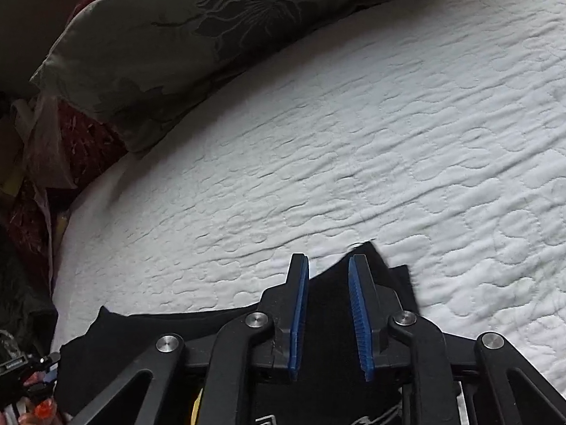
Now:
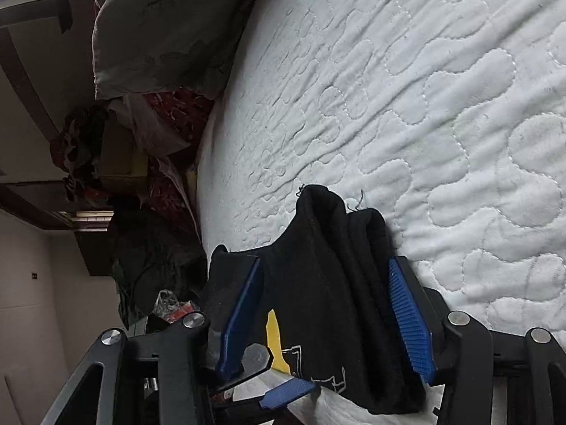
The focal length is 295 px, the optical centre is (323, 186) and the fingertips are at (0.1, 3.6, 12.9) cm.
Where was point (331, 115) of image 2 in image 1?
[345, 199]
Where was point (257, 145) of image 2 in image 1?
[221, 209]
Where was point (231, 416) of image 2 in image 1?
out of view
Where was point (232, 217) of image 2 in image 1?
[144, 276]
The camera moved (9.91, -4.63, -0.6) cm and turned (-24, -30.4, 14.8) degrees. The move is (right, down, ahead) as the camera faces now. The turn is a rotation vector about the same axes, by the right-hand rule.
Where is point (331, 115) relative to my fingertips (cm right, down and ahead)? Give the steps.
In image 1: (345, 199)
Lens distortion: small
With the camera's turn undone = (345, 199) rotated by (24, 30.4, -14.8) degrees = (523, 22)
Shift in x = 523 - 331 = 192 px
Pixels from centre = 523 - 323 = 200 px
Depth = (focal length * move right - pixels from centre * move ahead) / shift = (295 * 9.91 - 200 * (-0.6)) / 192 = (2923.45 - (-120)) / 192 = 3043.45 / 192 = 15.9 cm
Right of the camera = (x - centre x) * depth / focal length = (331 - 323) * 15.9 / 295 = 0.4 cm
Down from the camera = (y - centre y) * depth / focal length = (115 - 186) * 15.9 / 295 = -3.8 cm
From the fingertips = (right, down, depth) - fingertips = (0.4, -3.8, 15.9) - (0.1, 3.6, 12.9) = (0.3, -7.4, 3.0) cm
Between the fingers? no
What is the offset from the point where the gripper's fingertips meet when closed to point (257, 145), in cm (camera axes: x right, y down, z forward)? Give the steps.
In image 1: (221, 209)
Lens distortion: small
With the camera's turn undone = (221, 209) rotated by (24, 30.4, -14.8) degrees = (374, 86)
Shift in x = 374 - 257 = 117 px
Pixels from centre = 374 - 323 = 51 px
Depth = (focal length * move right - pixels from centre * move ahead) / shift = (295 * 9.91 - 51 * (-0.6)) / 117 = (2923.45 - (-30.6)) / 117 = 2954.05 / 117 = 25.2 cm
Right of the camera: about -5.8 cm
Down from the camera: about -3.6 cm
From the fingertips = (right, down, depth) - fingertips = (-5.8, -3.6, 25.2) - (0.1, 3.6, 12.9) = (-5.9, -7.2, 12.3) cm
Between the fingers? no
